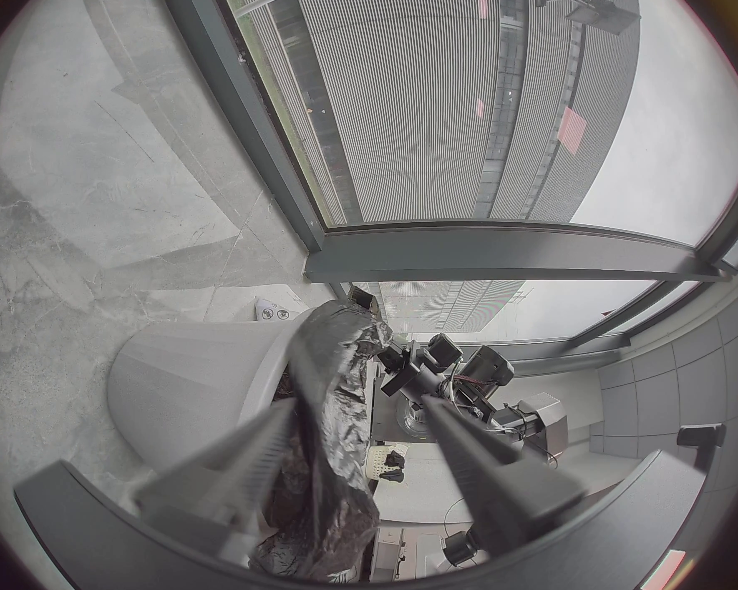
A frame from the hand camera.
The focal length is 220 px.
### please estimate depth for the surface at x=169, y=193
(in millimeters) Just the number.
201

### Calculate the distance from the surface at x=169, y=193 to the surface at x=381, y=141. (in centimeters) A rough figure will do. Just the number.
40

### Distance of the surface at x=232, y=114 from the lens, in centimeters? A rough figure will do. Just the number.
27

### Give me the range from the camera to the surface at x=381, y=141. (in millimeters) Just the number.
400

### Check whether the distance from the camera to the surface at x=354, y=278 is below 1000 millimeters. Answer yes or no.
Yes

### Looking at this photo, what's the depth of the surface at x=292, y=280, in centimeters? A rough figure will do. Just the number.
56

